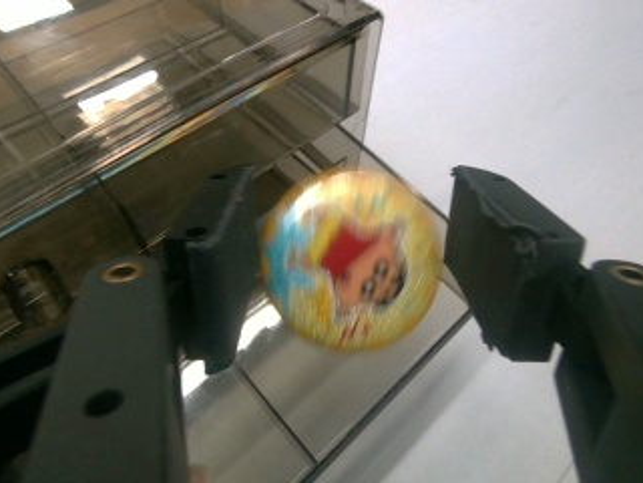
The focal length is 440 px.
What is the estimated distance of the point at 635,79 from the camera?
27.1cm

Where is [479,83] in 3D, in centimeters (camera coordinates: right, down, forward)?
(9.6, -9.6, 26.3)

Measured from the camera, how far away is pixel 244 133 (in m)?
0.110

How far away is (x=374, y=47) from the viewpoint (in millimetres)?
124

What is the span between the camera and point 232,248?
0.086m

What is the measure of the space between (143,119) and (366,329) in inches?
2.61

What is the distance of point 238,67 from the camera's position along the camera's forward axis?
0.103 metres

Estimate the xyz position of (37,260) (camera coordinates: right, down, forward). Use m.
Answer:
(-0.058, 0.004, 0.088)

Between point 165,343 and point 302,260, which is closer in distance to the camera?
point 165,343

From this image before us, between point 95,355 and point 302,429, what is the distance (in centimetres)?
11.3

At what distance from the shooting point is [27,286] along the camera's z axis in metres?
0.085

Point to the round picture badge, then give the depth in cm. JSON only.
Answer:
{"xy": [352, 260], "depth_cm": 9.5}

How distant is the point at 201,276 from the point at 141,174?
0.105 feet

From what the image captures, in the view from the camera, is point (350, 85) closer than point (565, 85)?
Yes

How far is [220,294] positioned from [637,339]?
0.067 meters

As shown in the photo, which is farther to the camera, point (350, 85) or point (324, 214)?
point (350, 85)

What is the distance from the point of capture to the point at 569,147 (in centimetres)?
23.6

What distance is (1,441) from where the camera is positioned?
0.062 m
